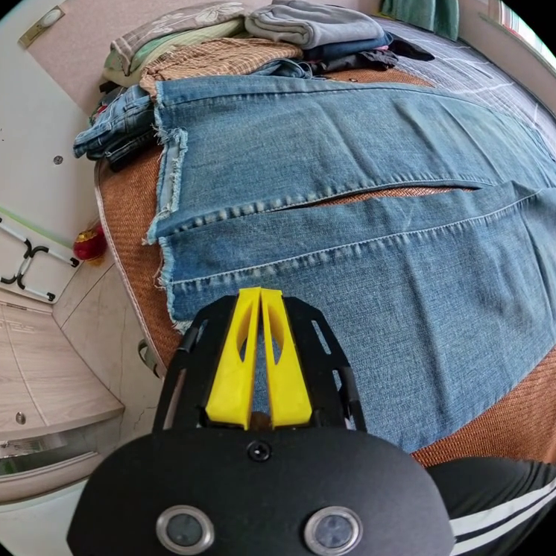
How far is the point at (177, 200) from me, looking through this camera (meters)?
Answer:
0.280 m
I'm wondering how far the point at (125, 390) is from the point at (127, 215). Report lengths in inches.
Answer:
44.6 in
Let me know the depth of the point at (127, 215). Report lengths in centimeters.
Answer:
30.4 cm
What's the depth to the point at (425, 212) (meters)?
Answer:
0.246 m
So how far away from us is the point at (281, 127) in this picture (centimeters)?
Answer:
30.2 cm
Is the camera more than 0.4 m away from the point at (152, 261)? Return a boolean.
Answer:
false
